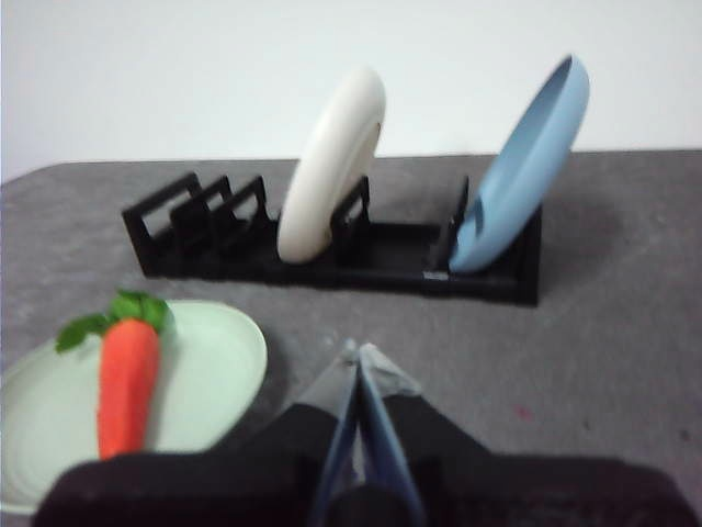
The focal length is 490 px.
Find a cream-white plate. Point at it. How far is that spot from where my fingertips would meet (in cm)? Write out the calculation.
Where the fingertips would meet: at (359, 357), depth ≈ 13.4 cm
Cream-white plate: at (329, 166), depth ≈ 38.6 cm
Ahead = object depth − fingertip depth = 38.6 − 13.4 = 25.2 cm
Right of the fingertips ≈ -2.4 cm
Down from the fingertips ≈ -10.1 cm
Total distance = √(ahead² + right² + down²) = √(25.2² + (-2.4)² + (-10.1)²) = 27.3 cm
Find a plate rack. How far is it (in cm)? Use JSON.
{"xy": [373, 258], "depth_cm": 50.5}
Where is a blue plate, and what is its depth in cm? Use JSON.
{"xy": [521, 166], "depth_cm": 33.3}
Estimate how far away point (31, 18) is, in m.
0.846
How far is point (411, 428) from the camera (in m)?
0.087
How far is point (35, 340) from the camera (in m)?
0.452
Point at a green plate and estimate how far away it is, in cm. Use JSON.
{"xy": [210, 369], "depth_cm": 38.4}
